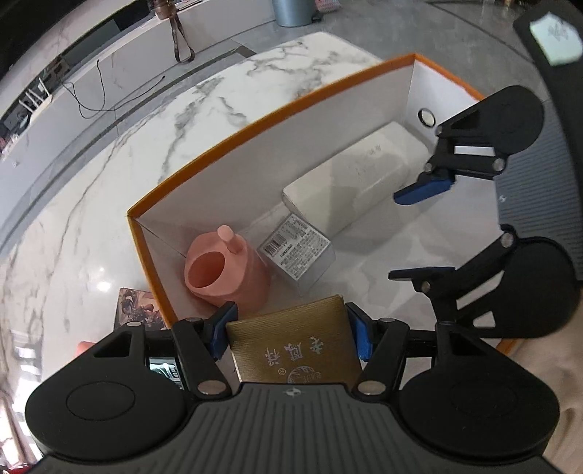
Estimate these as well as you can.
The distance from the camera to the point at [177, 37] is 43.1 in.
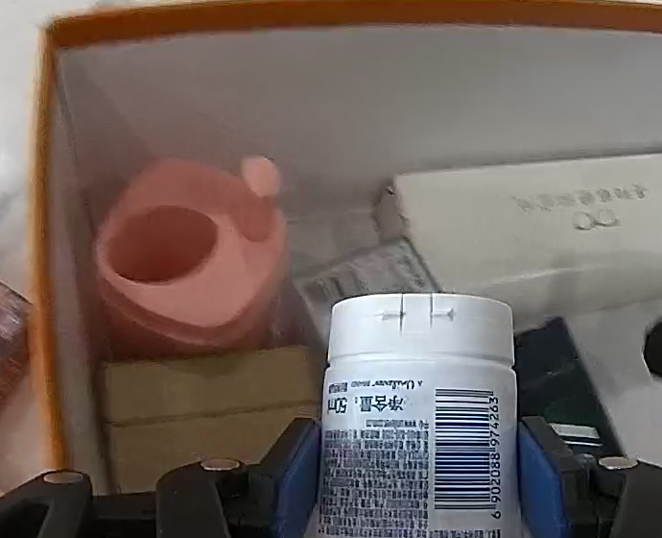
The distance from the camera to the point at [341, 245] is 11.2 in.
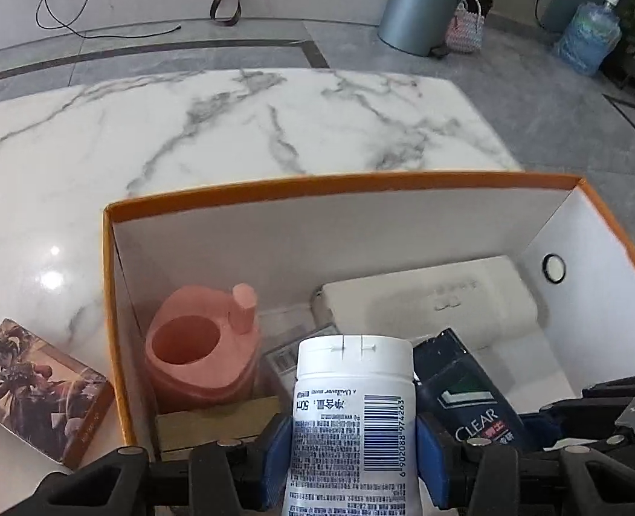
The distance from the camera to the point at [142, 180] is 13.9 in.
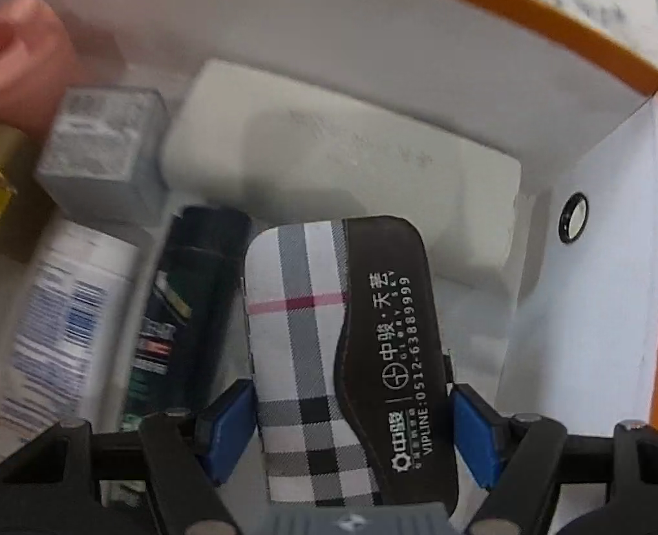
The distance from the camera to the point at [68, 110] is 6.9 in.
